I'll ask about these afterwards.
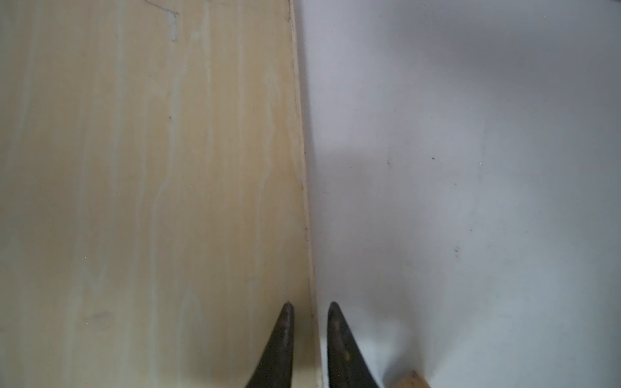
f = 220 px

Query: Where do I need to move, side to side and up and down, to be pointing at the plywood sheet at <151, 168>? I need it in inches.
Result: left 2.8, up 2.0
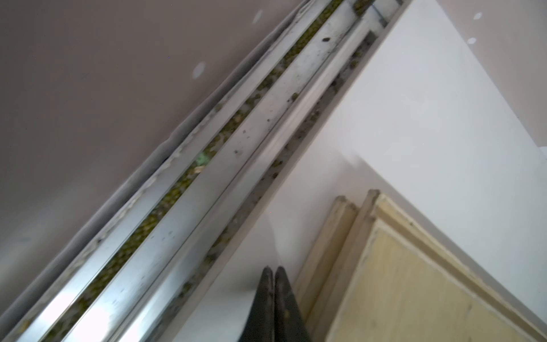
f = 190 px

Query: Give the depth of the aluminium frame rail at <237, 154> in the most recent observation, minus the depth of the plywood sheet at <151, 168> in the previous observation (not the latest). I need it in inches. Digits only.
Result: 1.8
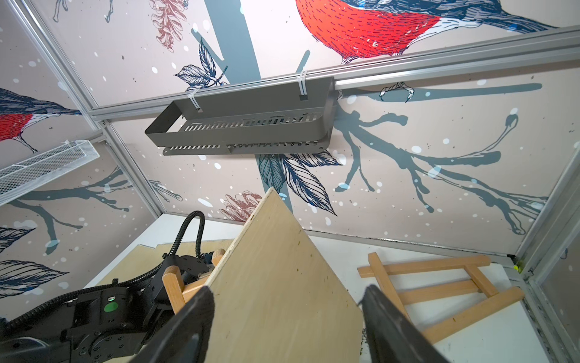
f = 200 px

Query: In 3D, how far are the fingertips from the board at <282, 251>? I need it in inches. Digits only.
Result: 7.0
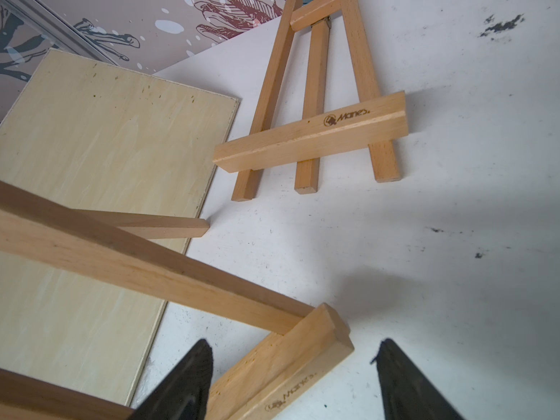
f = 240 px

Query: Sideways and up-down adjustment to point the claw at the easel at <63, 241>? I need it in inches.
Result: left 3.3, up 1.6
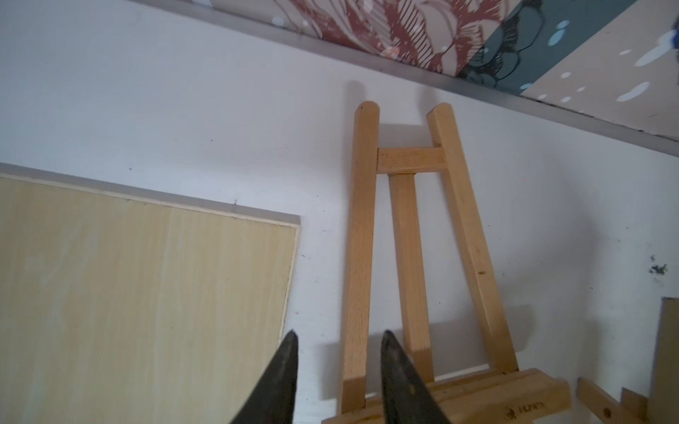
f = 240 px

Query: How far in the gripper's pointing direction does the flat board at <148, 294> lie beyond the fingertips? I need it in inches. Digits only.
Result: 2.7
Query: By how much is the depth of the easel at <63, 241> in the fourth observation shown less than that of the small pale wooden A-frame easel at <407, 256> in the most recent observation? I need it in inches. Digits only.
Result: 4.8
